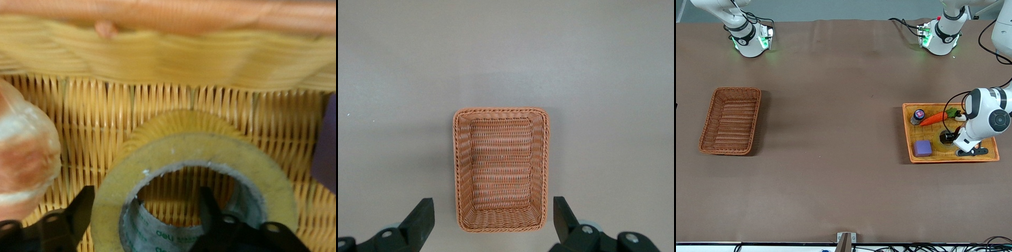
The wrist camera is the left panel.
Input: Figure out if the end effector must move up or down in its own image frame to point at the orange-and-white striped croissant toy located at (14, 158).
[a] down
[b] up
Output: [b]
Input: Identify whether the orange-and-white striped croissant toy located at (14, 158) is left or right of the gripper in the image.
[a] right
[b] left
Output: [b]
